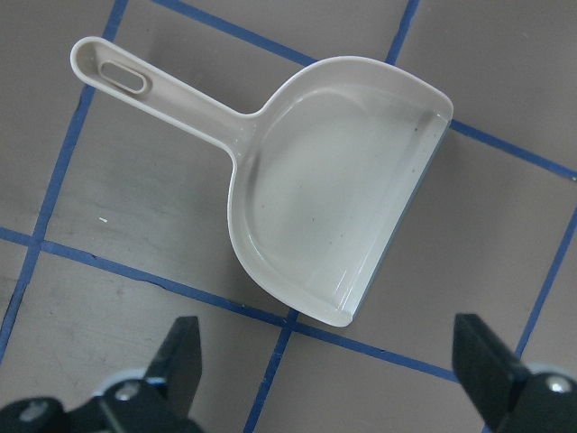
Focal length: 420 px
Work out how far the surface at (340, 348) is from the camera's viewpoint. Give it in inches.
16.4
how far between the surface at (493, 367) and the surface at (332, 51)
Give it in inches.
13.1
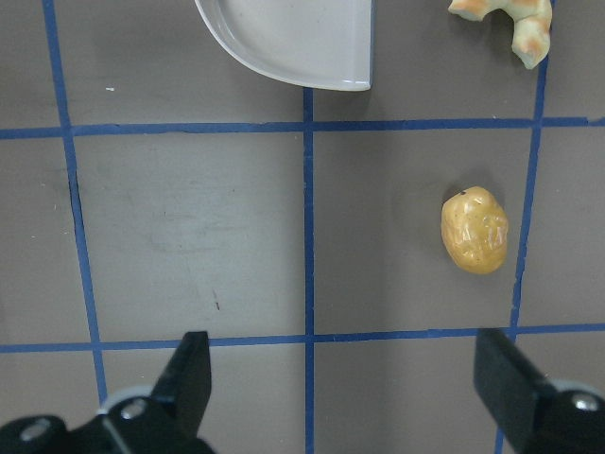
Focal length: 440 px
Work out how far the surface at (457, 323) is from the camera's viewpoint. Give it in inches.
20.2
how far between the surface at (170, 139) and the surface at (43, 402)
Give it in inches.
13.4
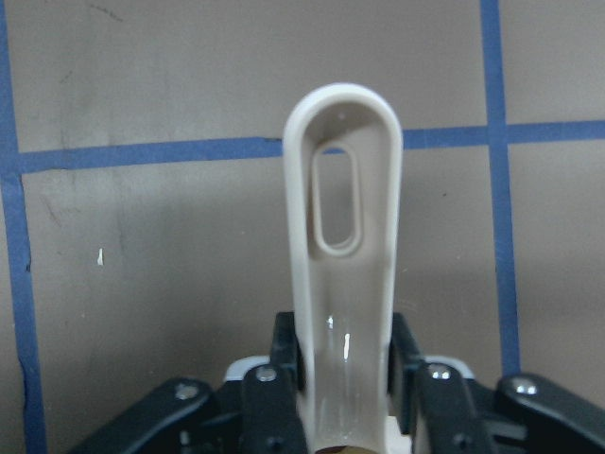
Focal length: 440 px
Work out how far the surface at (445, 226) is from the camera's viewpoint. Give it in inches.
8.7
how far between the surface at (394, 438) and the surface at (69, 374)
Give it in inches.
6.1
